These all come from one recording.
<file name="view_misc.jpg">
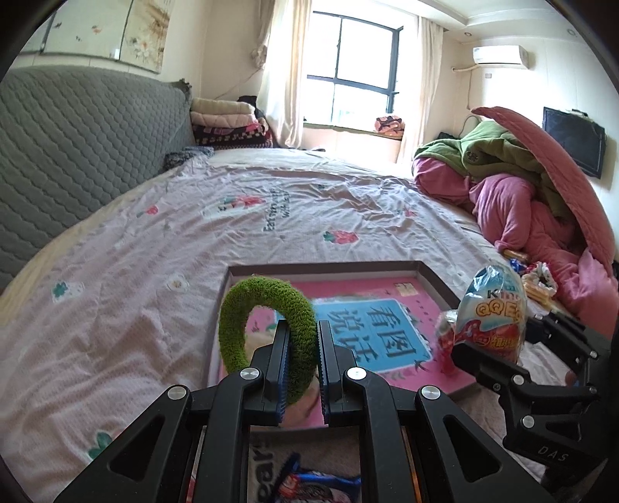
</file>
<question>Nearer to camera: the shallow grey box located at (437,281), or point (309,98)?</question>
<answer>shallow grey box located at (437,281)</answer>
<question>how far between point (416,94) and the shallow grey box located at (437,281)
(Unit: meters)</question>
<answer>3.16</answer>
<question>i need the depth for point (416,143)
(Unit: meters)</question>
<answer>2.48</answer>
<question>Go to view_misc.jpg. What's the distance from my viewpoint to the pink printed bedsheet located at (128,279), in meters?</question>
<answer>0.29</answer>
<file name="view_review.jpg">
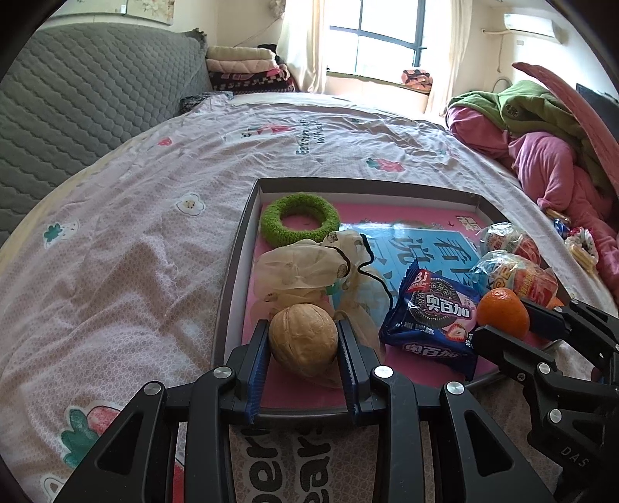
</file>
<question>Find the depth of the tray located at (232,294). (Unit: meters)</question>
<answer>0.14</answer>
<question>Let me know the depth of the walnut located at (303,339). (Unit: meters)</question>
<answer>0.10</answer>
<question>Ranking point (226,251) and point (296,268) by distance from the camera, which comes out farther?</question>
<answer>point (226,251)</answer>
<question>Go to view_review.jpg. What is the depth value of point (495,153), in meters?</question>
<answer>0.60</answer>
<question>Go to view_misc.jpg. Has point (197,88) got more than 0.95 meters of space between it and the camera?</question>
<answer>Yes.</answer>
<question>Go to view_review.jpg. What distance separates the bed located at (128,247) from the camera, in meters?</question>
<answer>0.18</answer>
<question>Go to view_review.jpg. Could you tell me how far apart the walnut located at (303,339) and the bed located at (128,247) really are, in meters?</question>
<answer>0.19</answer>
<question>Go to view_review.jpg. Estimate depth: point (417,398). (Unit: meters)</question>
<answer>0.07</answer>
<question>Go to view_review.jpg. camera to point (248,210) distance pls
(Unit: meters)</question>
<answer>0.20</answer>
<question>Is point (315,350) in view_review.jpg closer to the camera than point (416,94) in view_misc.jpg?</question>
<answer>Yes.</answer>
